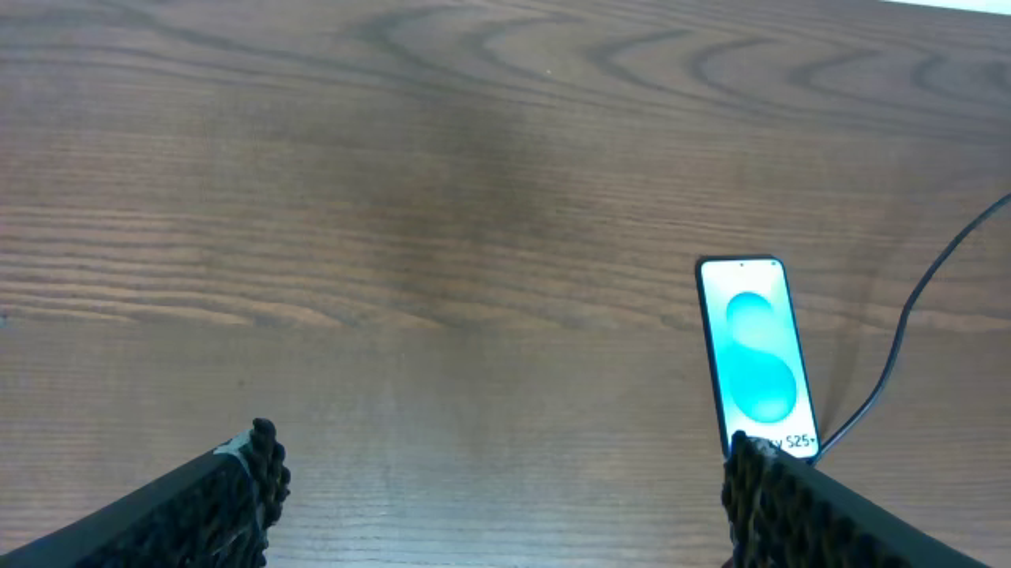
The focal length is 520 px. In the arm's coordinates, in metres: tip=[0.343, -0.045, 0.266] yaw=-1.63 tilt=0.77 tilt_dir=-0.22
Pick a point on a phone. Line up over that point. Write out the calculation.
Phone: at (752, 338)
Going straight down, the gripper lands at: (447, 447)
Gap right in the image ≈ 0.234 m
Gap up in the image ≈ 0.082 m
Image right, in the arm's axes = (cos(yaw), sin(yaw)) = (cos(-1.63), sin(-1.63)) = (-0.059, -0.998)
Image up, in the arm's axes = (-sin(yaw), cos(yaw)) = (0.998, -0.059)
Move = gap right × image right + gap up × image up = 0.234 × (-0.059, -0.998) + 0.082 × (0.998, -0.059) = (0.068, -0.238) m
Target = tip + move = (0.343, -0.045) + (0.068, -0.238) = (0.411, -0.283) m
Distance to move = √(0.068² + (-0.238)²) = 0.248 m
Already lined up (within 0.02 m)? 0.248 ≥ 0.02, so no
